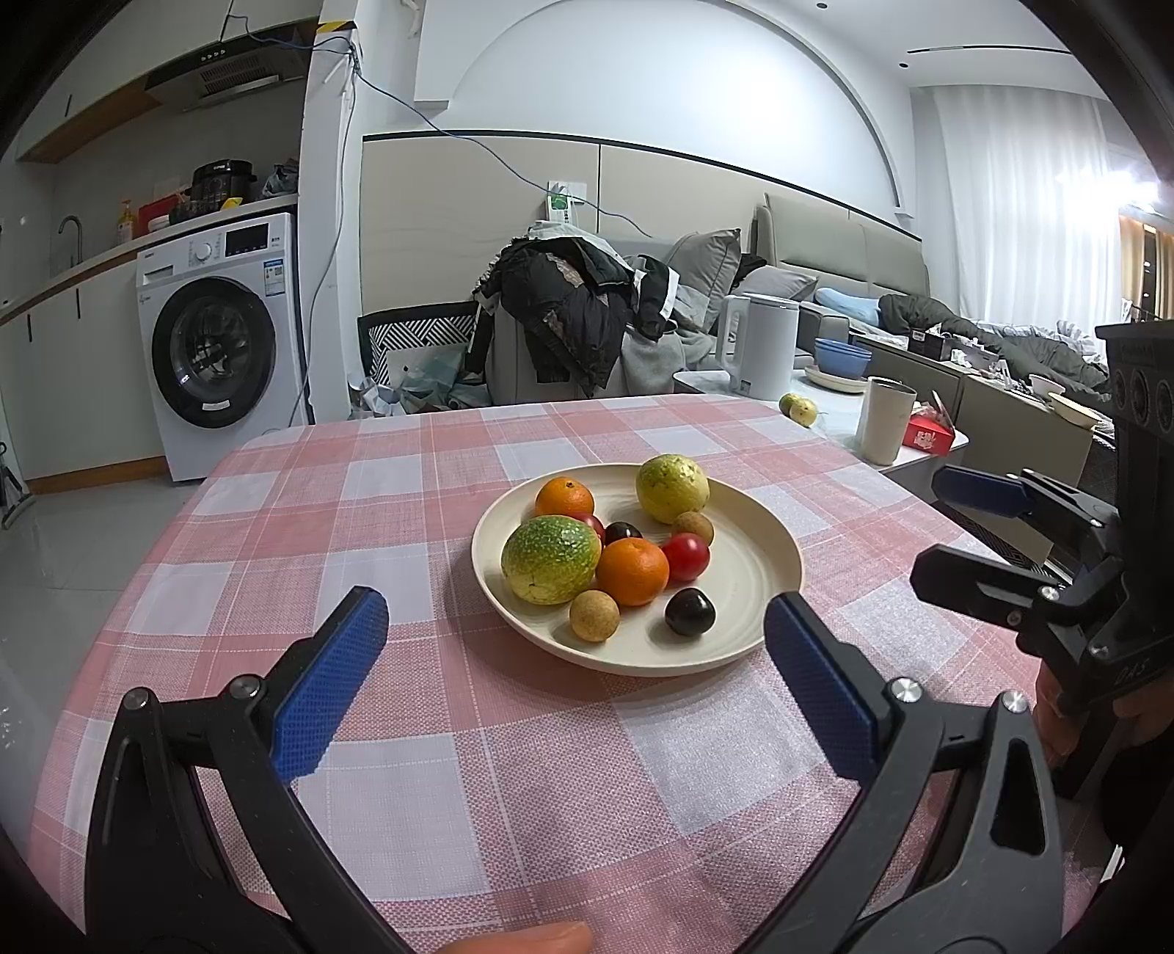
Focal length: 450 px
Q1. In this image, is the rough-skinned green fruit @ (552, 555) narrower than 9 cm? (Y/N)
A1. Y.

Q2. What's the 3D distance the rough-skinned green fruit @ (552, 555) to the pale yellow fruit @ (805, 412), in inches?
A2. Straight line: 34.5 in.

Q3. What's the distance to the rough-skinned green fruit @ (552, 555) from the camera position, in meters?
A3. That's 0.262 m.

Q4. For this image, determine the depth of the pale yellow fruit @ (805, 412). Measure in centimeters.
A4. That's 93.2 cm.

